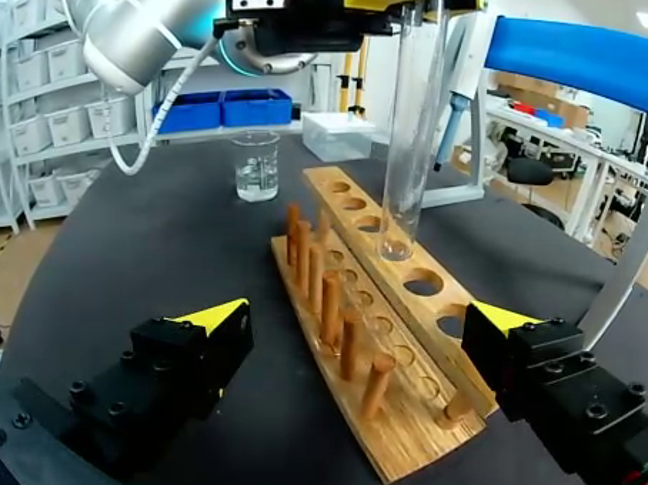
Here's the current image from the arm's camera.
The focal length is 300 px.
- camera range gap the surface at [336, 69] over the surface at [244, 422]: 144.9 cm.
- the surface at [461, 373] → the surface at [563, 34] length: 29.2 cm.
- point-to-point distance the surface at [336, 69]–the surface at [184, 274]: 172.8 cm.
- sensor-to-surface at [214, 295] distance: 25.2 cm.
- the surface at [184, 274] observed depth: 27.1 cm.
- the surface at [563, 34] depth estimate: 15.7 cm.
